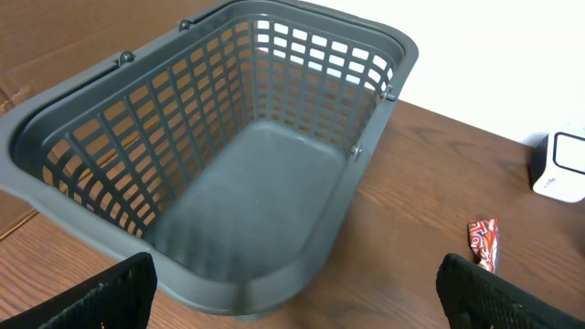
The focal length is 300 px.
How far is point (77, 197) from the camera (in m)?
0.33
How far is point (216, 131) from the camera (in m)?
0.54
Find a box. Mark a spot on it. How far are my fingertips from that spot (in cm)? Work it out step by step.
Where the fingertips would meet: at (291, 269), depth ≈ 9.5 cm
Box: at (559, 174), depth ≈ 55.3 cm
Ahead = object depth − fingertip depth = 55.3 − 9.5 = 45.8 cm
Right of the fingertips ≈ 50.0 cm
Down from the fingertips ≈ -1.6 cm
Distance = √(ahead² + right² + down²) = √(45.8² + 50.0² + (-1.6)²) = 67.8 cm
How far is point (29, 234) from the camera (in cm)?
48.4
